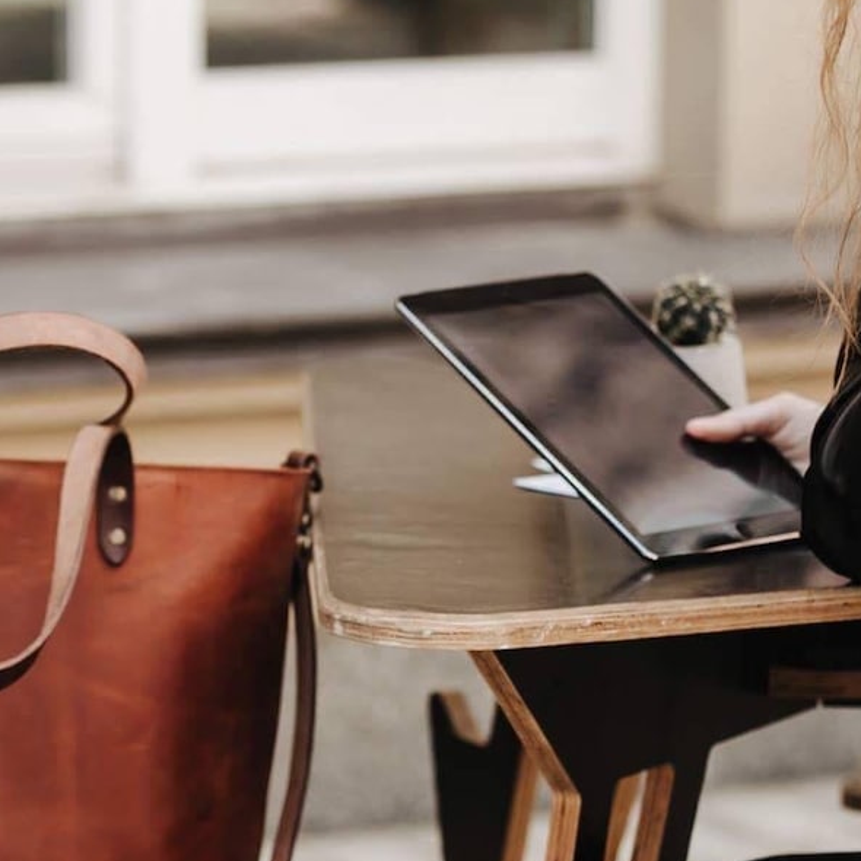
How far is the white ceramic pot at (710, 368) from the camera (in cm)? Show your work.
Opposite edges: (723, 334), (742, 406)
Actual span ≈ 6.5 cm
Span in the image = sqrt((742 - 723)^2 + (406 - 334)^2) = 74 px
Focal length ≈ 5200 px
Distance = focal length * actual span / span in the image = 5200 * 6.5 / 74 = 456.8 cm
